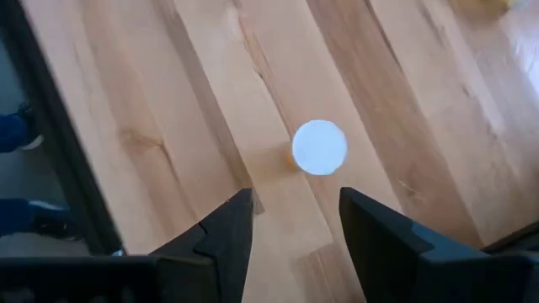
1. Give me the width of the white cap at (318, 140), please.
approximately 2.7 cm
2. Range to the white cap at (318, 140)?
approximately 13.5 cm
